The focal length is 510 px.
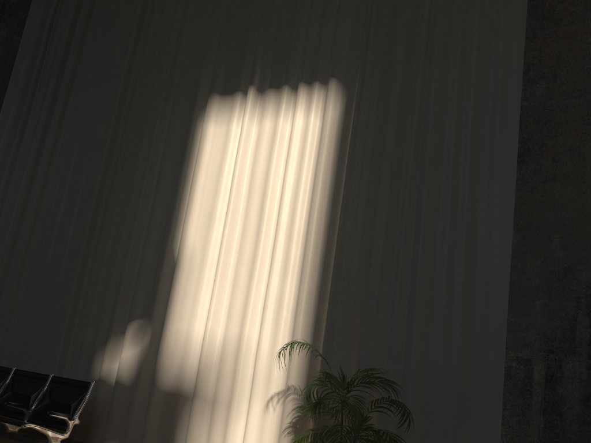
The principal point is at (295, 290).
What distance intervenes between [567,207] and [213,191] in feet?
12.1

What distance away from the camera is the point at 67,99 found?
7491 millimetres

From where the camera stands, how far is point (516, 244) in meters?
4.57

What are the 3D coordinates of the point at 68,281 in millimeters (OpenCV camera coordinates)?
(-2959, -108, 6626)

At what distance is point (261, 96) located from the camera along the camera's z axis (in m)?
6.04

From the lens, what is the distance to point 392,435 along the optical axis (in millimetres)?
4152

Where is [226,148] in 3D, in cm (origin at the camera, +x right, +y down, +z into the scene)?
(-82, -168, 601)

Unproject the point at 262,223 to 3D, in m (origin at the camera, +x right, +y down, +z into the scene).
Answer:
(-0.36, -0.73, 5.54)

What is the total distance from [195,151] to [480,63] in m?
3.36

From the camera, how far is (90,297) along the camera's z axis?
642 centimetres

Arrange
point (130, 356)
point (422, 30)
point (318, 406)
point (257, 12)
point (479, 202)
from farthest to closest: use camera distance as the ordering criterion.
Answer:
point (257, 12) > point (130, 356) > point (422, 30) > point (479, 202) > point (318, 406)

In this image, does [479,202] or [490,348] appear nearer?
[490,348]

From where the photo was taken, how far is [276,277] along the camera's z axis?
5326 millimetres

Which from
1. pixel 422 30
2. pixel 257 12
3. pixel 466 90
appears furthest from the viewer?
pixel 257 12

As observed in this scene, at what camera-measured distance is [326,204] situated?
209 inches

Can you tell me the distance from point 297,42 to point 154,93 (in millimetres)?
2066

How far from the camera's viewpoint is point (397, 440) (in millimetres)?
4444

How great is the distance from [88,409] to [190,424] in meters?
1.54

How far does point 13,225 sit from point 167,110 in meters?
2.83

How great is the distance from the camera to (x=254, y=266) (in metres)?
5.45

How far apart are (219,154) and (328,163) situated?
145 cm

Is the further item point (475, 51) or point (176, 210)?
point (176, 210)
